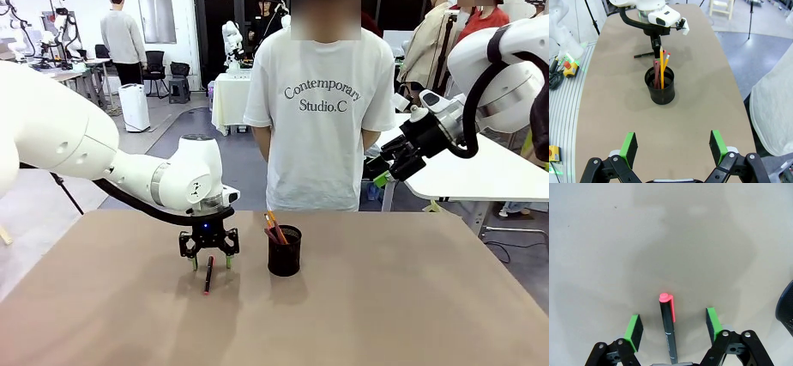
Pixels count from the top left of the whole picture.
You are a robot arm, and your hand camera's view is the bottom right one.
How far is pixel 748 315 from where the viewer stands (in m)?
0.155

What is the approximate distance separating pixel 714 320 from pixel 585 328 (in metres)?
0.170

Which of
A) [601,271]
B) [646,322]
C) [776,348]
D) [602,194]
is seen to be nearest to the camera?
[602,194]

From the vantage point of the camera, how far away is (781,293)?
0.144 meters

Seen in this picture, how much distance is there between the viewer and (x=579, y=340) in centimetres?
17.6

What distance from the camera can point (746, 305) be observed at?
14.8 cm

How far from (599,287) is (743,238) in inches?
6.14

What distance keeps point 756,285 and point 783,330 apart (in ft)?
0.468

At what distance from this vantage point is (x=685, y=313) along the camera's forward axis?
0.492 feet

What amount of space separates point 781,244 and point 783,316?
97 millimetres

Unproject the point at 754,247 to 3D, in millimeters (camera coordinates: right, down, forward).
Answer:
(83, -30, 119)

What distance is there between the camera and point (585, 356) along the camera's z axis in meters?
0.196

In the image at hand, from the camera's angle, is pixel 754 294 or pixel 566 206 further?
pixel 754 294

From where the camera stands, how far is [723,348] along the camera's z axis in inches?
3.49

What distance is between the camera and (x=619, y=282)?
0.133 m

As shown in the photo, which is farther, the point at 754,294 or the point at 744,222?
the point at 754,294

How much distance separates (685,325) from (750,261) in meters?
0.102

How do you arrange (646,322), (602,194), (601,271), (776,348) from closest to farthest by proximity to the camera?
(602,194) < (601,271) < (646,322) < (776,348)

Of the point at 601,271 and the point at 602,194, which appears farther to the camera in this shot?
the point at 601,271

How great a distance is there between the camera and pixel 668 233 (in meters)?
0.115

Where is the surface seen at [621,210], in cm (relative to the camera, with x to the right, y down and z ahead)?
(-4.4, -5.8, 10.5)

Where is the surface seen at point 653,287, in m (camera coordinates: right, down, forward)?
(-0.018, 0.009, 0.136)

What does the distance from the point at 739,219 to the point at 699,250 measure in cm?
4.8
